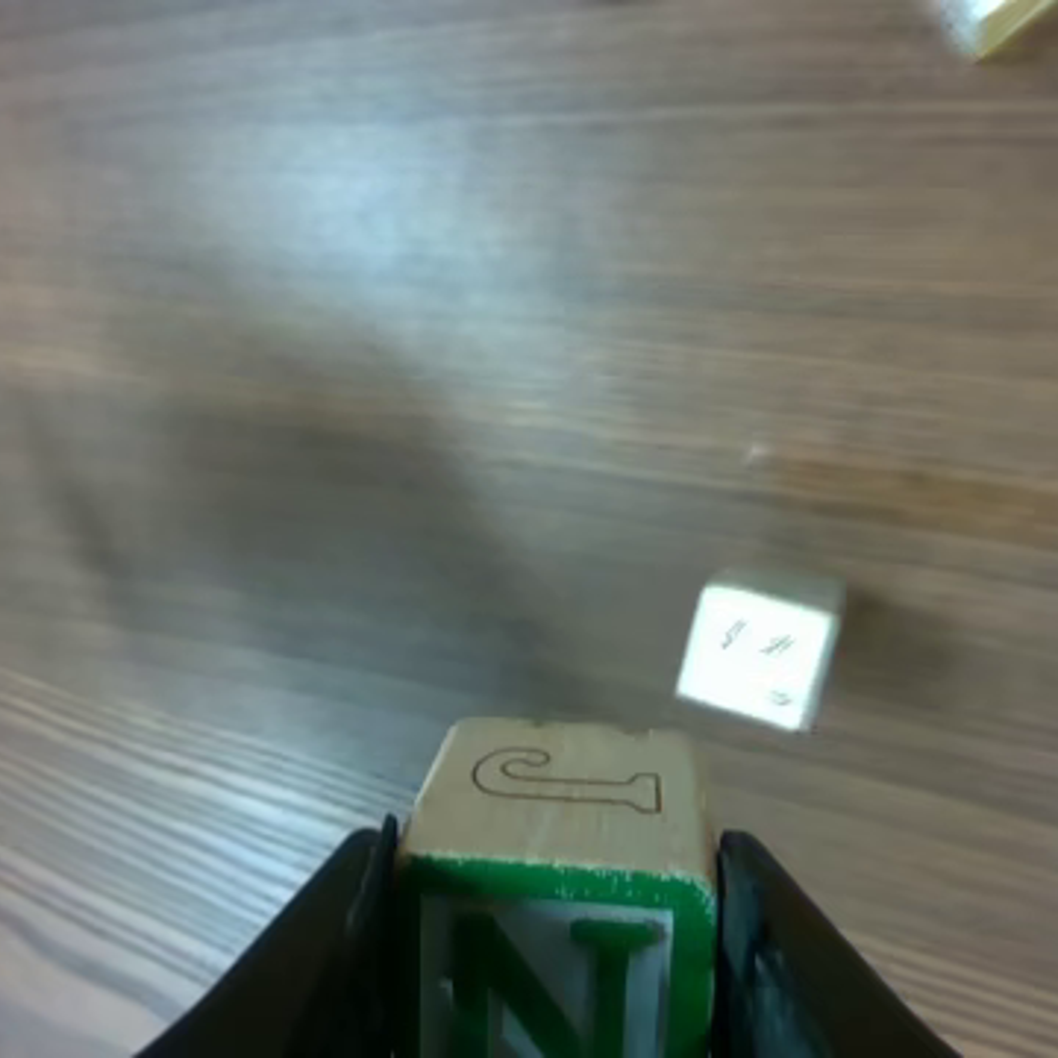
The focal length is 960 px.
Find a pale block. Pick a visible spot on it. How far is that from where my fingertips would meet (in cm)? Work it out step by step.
Where the fingertips would meet: at (553, 876), depth ~ 9.5 cm
Pale block: at (762, 636), depth ~ 22.6 cm
Forward = object depth - fingertip depth = 22.6 - 9.5 = 13.1 cm
Right of the fingertips ~ 4.9 cm
Down from the fingertips ~ -0.9 cm
Straight-line distance = sqrt(forward**2 + right**2 + down**2) = sqrt(13.1**2 + 4.9**2 + (-0.9)**2) = 14.0 cm
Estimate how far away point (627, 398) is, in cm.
29.5
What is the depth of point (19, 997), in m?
0.41
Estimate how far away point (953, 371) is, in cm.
26.2
